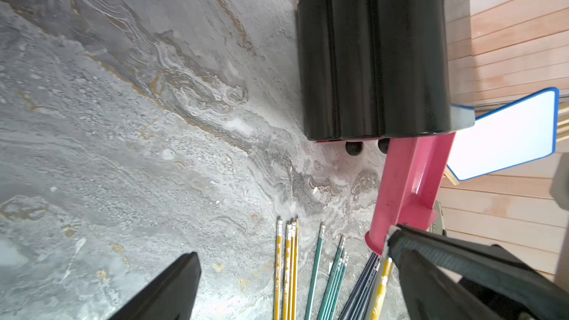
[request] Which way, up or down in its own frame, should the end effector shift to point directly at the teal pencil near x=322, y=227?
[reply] down
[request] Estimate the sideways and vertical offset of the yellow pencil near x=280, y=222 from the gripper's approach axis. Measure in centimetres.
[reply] left: 2.5 cm, down: 13.5 cm
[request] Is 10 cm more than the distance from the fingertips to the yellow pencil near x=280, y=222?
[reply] no
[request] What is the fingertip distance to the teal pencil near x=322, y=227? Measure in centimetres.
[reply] 26.5 cm
